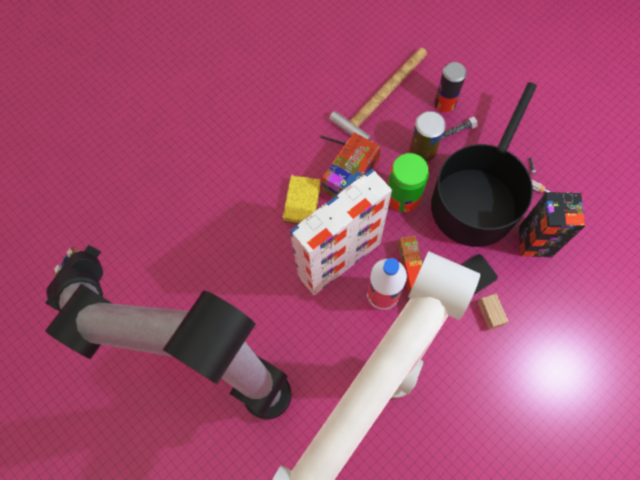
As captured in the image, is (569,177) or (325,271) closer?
(325,271)

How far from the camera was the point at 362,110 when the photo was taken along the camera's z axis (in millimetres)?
1445

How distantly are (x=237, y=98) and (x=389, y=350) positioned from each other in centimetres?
89.0

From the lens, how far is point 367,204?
1073 millimetres

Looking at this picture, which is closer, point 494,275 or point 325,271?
point 325,271

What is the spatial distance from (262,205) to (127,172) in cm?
33.6

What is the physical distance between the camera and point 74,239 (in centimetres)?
137.1

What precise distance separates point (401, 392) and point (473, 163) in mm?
546

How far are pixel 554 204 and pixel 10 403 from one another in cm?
117.7

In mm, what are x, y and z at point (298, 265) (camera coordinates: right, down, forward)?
(-44, 52, 1226)

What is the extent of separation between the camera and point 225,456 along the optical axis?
1202 mm

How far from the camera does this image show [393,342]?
824 mm

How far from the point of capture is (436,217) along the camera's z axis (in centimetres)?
134.4

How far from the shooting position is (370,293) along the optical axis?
1.252m

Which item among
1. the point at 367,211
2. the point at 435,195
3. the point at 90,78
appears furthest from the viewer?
the point at 90,78

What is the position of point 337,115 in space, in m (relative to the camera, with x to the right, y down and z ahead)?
(0.042, -0.299, 1.440)

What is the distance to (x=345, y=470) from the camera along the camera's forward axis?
1.188 m
